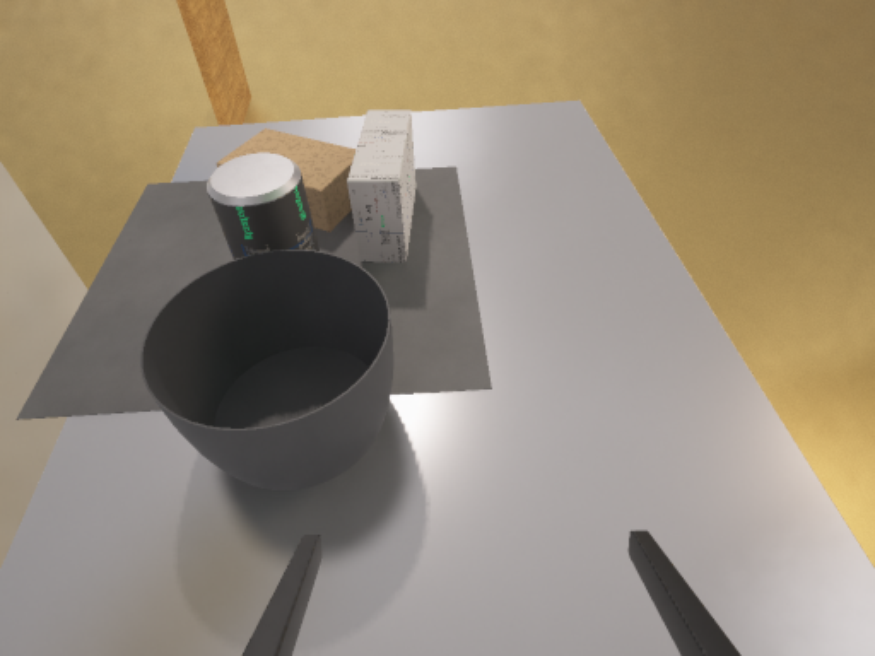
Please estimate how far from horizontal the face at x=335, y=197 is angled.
90 degrees
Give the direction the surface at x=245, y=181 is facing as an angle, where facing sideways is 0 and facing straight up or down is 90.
90 degrees
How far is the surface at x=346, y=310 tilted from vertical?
7 degrees
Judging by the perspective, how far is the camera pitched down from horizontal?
47 degrees
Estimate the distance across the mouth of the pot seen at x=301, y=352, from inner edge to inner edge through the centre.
14.3 centimetres
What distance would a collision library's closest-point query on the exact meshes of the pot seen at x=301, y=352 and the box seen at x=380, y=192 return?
9.5 centimetres
